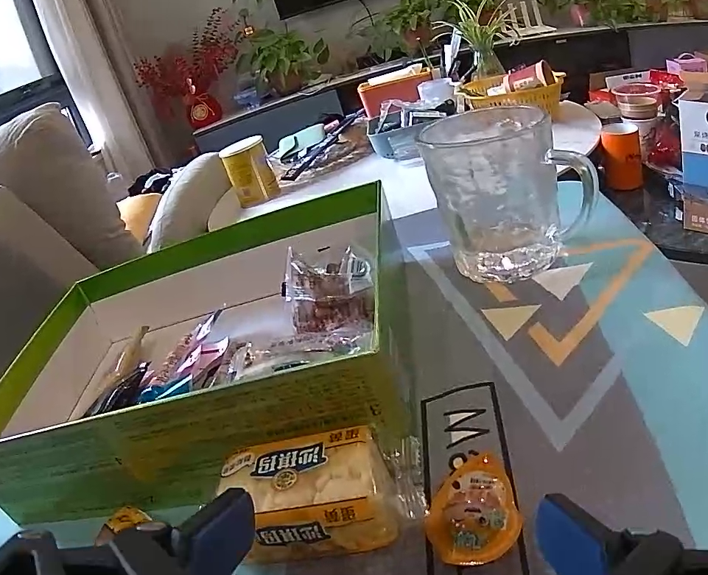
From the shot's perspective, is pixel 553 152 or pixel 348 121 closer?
pixel 553 152

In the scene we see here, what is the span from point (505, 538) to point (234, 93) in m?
2.557

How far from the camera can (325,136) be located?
1119 millimetres

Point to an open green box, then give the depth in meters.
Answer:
(169, 439), 0.234 meters

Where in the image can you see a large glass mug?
(501, 196)

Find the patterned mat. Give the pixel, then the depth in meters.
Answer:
(538, 350), 0.278 meters

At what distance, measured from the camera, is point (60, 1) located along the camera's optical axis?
1.871 metres

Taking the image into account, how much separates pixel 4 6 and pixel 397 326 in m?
2.517

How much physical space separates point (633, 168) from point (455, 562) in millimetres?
797

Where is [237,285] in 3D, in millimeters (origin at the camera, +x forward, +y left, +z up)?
(423, 91, 3)

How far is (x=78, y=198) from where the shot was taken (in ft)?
2.185

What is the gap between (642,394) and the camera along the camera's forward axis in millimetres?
227

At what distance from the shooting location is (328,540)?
196mm

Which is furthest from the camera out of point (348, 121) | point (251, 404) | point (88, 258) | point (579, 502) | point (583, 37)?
point (583, 37)

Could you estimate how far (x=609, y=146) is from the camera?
2.593 feet

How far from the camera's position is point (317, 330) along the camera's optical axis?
33.5 cm

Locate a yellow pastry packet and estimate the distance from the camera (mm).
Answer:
(317, 505), 190 mm

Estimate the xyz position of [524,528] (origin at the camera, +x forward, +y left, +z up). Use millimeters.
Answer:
(190, -66, -92)

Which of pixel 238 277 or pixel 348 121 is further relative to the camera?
pixel 348 121

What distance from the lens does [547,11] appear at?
221.7 cm

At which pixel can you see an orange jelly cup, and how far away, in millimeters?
(473, 516), 185 millimeters

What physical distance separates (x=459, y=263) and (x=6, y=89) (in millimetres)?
2188
